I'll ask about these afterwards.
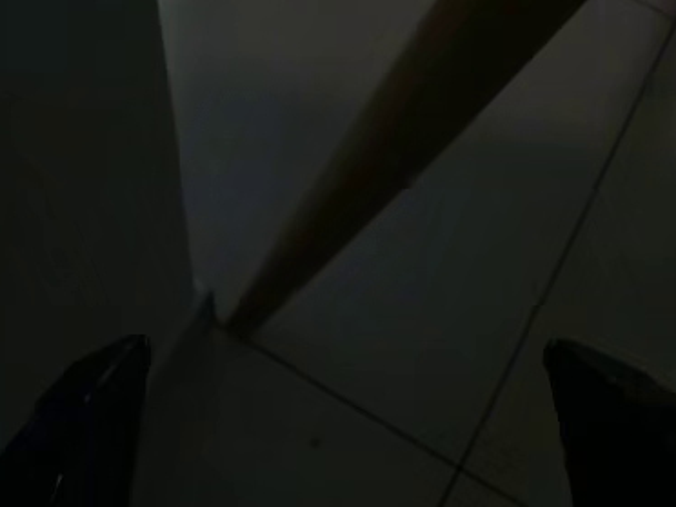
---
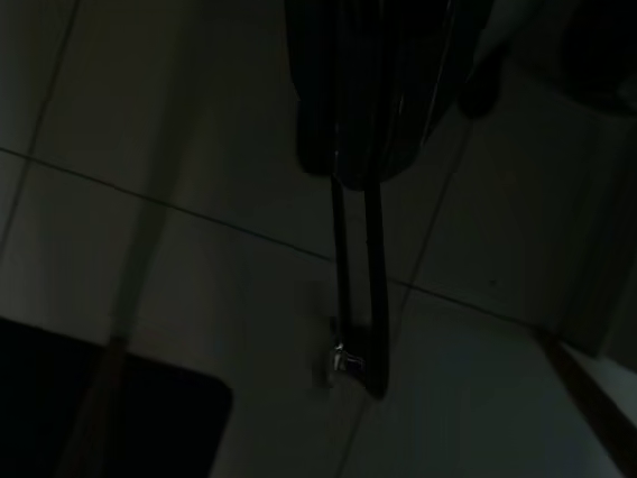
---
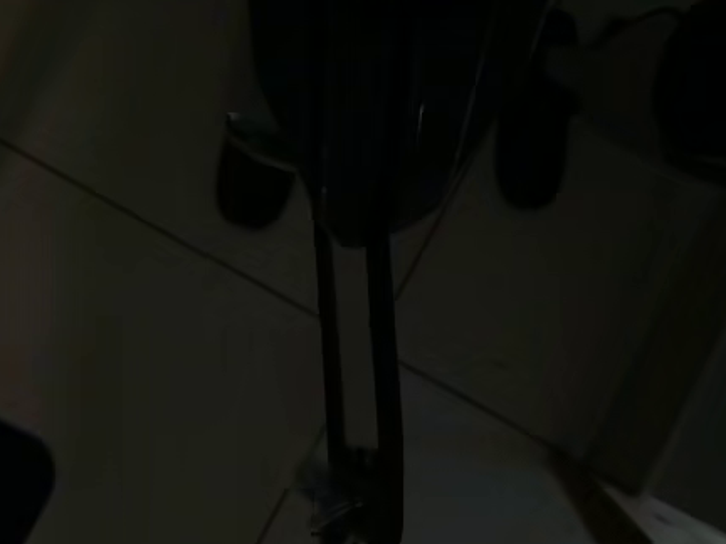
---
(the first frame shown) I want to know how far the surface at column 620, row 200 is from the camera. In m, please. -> Roughly 0.826 m.
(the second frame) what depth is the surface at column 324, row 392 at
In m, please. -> Roughly 0.675 m.
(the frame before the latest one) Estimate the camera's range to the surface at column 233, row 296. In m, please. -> Roughly 0.655 m.
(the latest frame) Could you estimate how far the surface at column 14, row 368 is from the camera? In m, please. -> Roughly 0.664 m.
